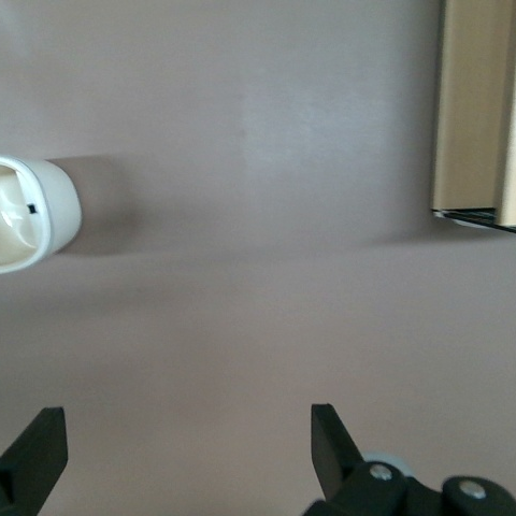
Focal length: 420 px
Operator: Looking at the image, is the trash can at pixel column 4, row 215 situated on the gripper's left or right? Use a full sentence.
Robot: To reach the trash can at pixel column 4, row 215, the hand has to go left.
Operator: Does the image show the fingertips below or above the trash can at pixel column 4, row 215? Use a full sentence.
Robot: In the image, the fingertips are below the trash can at pixel column 4, row 215.
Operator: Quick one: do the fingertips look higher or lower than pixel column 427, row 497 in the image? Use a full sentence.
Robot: In the image, the fingertips appear higher than pixel column 427, row 497.
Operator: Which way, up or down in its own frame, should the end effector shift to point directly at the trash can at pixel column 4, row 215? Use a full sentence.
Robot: For pointing at the trash can at pixel column 4, row 215, the required vertical shift in the gripper's frame is up.
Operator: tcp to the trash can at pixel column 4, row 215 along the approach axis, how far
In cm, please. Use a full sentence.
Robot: The approach depth from the fingertips to the trash can at pixel column 4, row 215 is about 34.6 cm.
